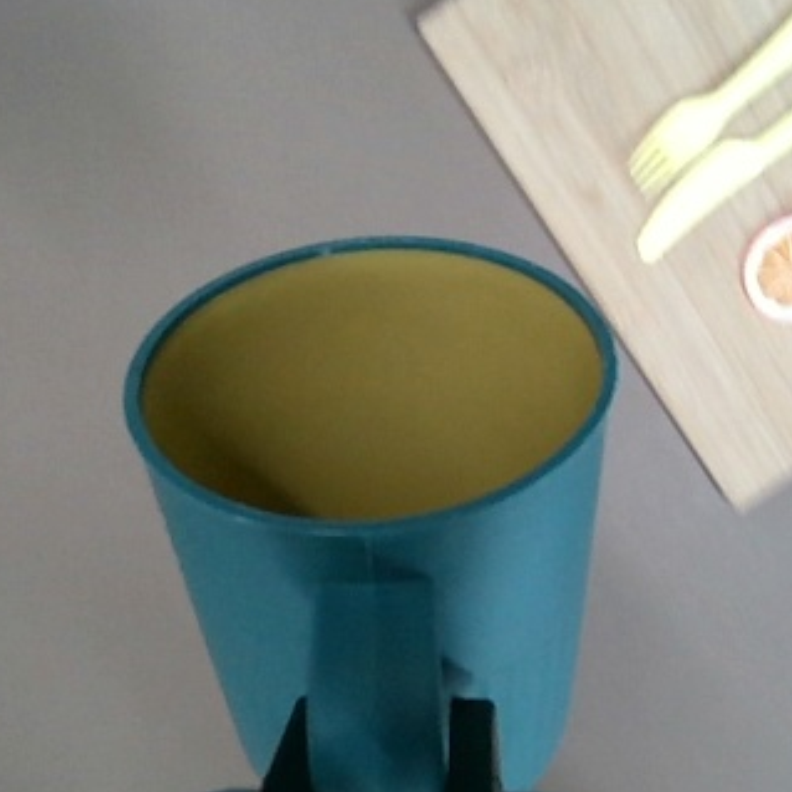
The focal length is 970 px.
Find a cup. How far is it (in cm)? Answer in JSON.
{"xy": [363, 418], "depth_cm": 20.0}
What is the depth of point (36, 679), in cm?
57.2
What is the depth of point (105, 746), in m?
0.59
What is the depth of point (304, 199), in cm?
50.0
